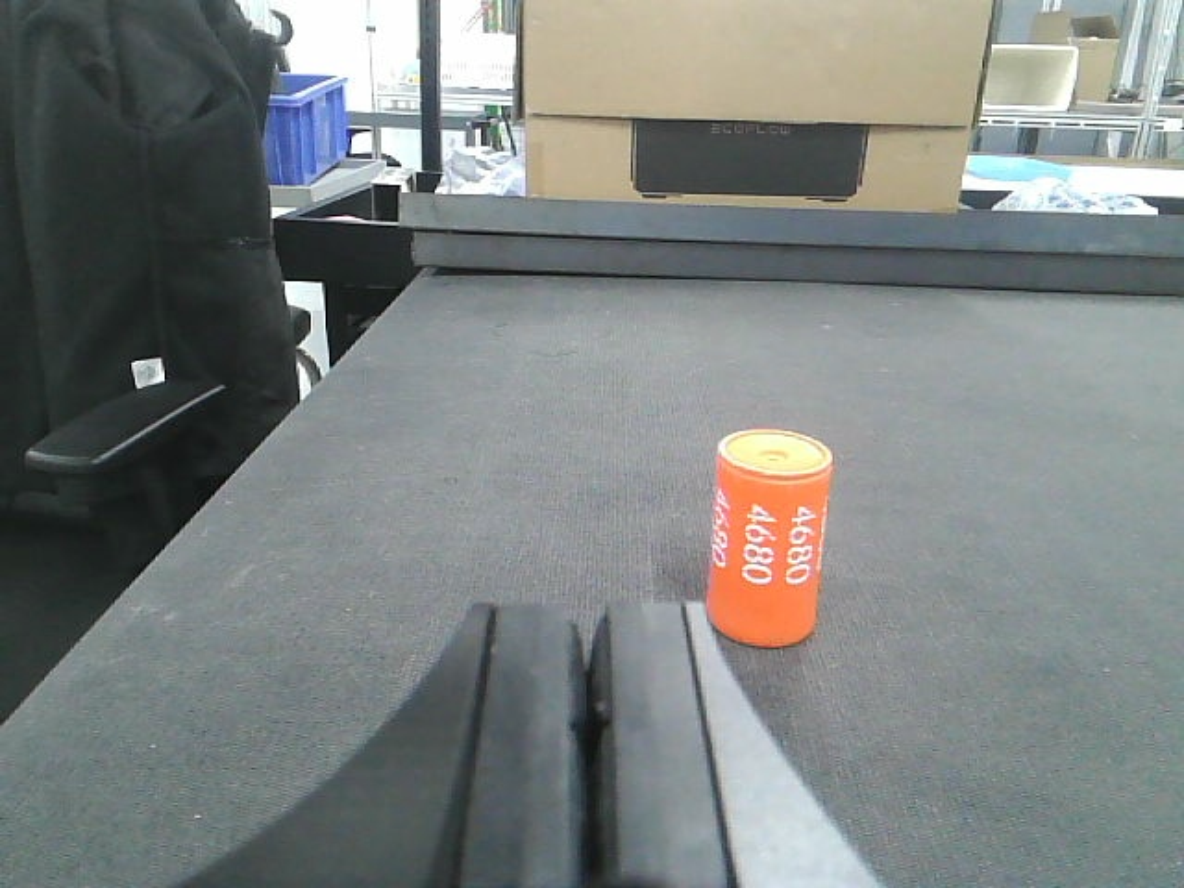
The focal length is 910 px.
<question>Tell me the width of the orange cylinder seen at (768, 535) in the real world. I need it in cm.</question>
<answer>4.5 centimeters</answer>
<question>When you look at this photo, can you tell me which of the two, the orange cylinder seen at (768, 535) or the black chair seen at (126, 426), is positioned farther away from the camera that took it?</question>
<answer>the black chair</answer>
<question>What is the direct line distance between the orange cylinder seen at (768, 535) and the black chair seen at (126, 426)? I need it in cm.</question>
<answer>65.9 centimeters</answer>
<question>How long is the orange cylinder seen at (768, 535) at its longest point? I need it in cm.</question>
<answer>8.8 centimeters</answer>
